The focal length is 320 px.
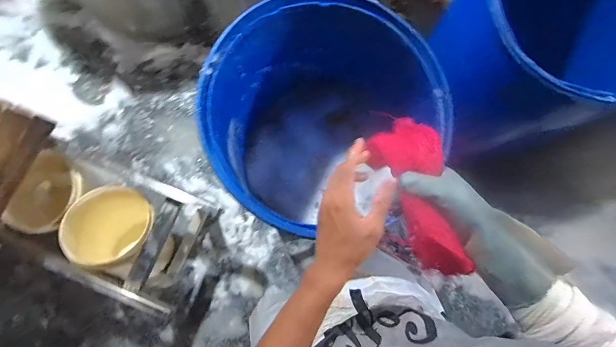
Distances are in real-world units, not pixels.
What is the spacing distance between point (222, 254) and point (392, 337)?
123.2cm

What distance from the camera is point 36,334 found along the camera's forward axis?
170.0 cm

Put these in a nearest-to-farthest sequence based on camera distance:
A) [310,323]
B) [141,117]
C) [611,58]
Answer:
[310,323] < [611,58] < [141,117]

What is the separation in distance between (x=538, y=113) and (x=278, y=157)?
1.071 m

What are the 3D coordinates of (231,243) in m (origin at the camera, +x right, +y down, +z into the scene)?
(-0.363, 0.331, 1.523)

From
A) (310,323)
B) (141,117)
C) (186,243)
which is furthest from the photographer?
(141,117)

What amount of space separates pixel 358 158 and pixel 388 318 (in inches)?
9.20

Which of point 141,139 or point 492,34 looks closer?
point 492,34

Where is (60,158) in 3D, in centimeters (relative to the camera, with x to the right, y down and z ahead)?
(-93.7, -5.6, 121.1)

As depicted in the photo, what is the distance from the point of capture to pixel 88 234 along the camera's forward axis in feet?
4.301

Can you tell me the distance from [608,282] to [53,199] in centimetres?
246.8

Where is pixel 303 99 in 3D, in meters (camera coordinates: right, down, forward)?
(-0.015, -0.264, 1.138)

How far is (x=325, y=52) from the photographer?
1030mm

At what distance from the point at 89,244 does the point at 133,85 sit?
883 mm

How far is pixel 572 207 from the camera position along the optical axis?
5.225 feet

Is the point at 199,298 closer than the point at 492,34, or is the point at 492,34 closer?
the point at 492,34

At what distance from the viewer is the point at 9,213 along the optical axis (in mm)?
1149

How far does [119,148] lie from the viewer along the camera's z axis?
5.169 feet

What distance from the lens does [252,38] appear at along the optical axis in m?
0.999

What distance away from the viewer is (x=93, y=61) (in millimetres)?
1685

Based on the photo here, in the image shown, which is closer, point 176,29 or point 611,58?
point 611,58

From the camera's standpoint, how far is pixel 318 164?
1.227 meters

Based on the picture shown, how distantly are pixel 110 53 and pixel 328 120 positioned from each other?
1.315 metres
